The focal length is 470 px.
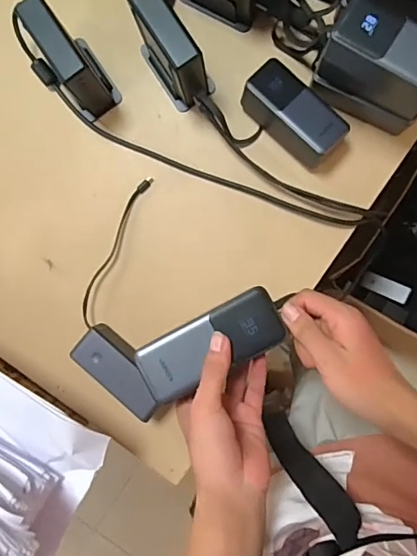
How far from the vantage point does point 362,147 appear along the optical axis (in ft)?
1.946

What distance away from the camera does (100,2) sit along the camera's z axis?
0.614 metres

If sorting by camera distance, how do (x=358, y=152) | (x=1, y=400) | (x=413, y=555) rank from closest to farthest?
(x=413, y=555) < (x=1, y=400) < (x=358, y=152)

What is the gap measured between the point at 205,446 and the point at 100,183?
1.271ft

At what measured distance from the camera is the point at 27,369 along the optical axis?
0.631m

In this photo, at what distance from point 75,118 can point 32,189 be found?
0.113m

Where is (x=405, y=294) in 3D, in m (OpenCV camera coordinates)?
(0.505, 0.041, 1.214)

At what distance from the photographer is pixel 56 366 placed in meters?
0.623

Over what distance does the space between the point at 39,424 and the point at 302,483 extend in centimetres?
27.0

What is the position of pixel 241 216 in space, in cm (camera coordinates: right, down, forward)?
(4.5, -8.3, 63.4)

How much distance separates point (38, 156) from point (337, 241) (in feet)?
1.365

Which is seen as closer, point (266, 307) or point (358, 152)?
point (266, 307)

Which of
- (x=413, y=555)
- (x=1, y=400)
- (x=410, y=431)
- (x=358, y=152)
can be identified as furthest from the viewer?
(x=358, y=152)

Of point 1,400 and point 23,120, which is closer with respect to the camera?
point 1,400

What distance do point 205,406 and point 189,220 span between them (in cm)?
31.8

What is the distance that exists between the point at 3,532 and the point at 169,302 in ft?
1.127

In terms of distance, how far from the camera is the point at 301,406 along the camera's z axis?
60.5 centimetres

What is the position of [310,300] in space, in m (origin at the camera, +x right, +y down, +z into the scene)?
(0.090, 0.020, 0.413)

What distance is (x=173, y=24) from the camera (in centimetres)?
49.8

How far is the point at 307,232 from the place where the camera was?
62.0 centimetres

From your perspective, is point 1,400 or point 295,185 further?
point 295,185

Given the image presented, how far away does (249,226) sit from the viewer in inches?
25.04

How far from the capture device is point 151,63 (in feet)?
2.000
